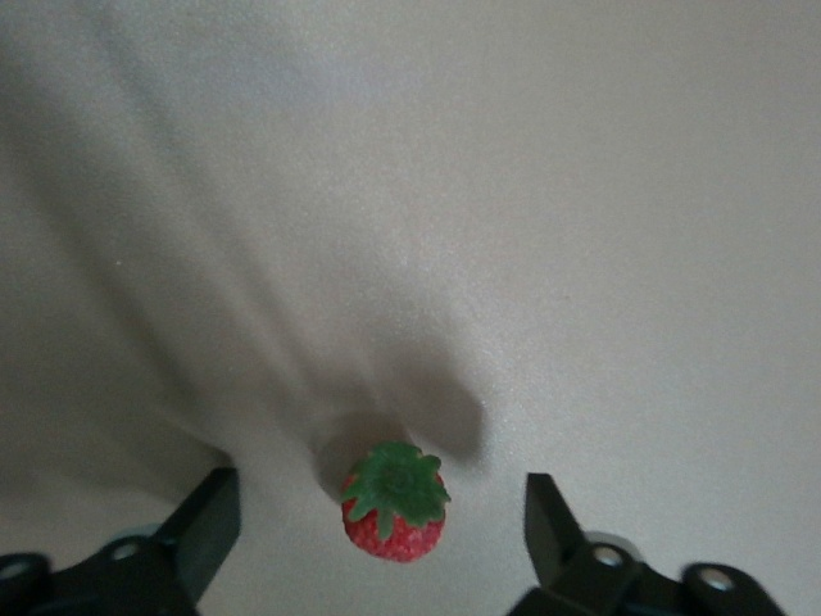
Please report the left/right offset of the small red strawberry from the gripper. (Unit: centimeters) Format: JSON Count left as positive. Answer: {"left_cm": -0.5}
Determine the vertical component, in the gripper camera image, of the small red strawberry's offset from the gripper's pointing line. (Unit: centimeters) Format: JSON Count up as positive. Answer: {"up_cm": 1.6}
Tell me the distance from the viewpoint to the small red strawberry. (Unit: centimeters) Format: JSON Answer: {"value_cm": 13.3}
